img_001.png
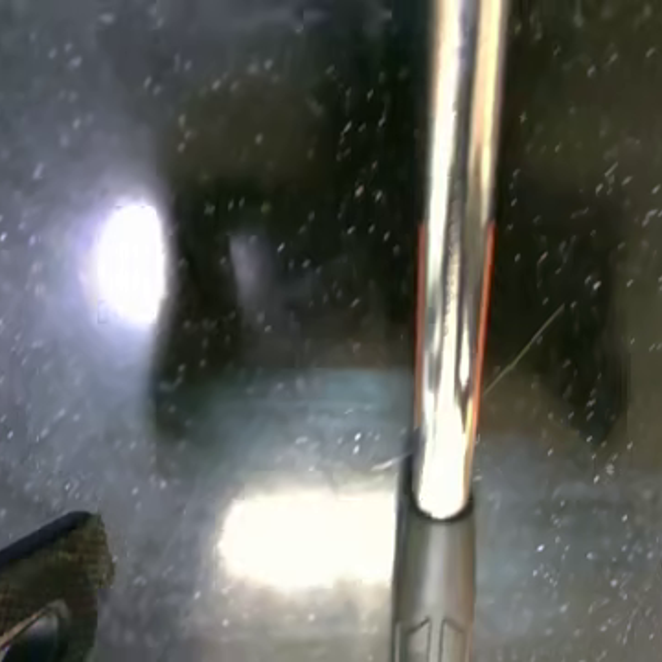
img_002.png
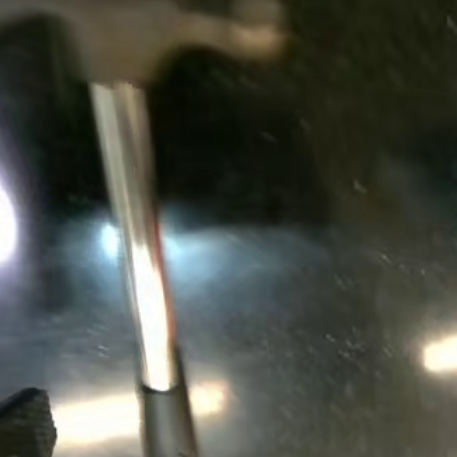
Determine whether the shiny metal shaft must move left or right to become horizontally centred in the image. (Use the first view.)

Left

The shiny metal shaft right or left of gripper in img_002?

Left

